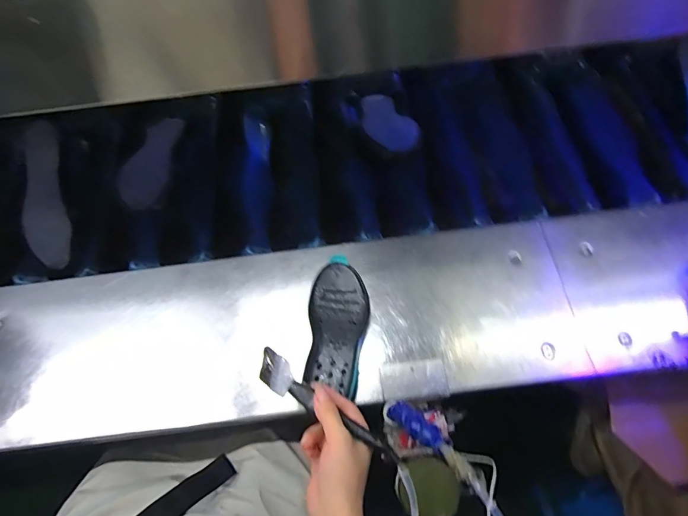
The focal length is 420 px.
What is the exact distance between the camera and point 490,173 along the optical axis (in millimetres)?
837

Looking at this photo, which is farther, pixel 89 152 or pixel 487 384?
pixel 89 152

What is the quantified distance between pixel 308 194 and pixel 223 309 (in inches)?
10.55

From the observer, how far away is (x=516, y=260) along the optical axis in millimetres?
638

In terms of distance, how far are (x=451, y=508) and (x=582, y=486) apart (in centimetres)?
79.1

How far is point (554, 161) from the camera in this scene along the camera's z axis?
30.91 inches

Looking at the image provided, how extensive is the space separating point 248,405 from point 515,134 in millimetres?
681

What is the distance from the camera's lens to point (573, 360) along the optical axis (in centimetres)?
57.8

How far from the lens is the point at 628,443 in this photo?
63.8cm

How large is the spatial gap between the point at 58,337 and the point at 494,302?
639 millimetres

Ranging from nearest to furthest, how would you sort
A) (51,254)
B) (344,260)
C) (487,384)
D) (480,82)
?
(487,384)
(344,260)
(51,254)
(480,82)

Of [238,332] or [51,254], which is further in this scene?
[51,254]

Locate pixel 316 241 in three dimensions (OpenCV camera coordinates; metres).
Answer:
(-0.045, -0.028, 0.681)

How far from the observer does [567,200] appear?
30.58 inches

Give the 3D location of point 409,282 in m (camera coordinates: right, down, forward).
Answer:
(0.097, 0.036, 0.615)

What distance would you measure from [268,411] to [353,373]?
125 millimetres

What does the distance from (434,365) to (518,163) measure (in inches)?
18.48

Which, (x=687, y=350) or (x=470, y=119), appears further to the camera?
(x=470, y=119)

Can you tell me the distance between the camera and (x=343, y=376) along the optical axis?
21.31 inches

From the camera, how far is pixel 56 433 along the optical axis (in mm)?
575

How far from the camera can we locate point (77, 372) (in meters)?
0.600

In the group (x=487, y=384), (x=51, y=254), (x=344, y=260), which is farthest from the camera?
(x=51, y=254)

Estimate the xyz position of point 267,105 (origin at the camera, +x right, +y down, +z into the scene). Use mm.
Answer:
(-156, -312, 852)
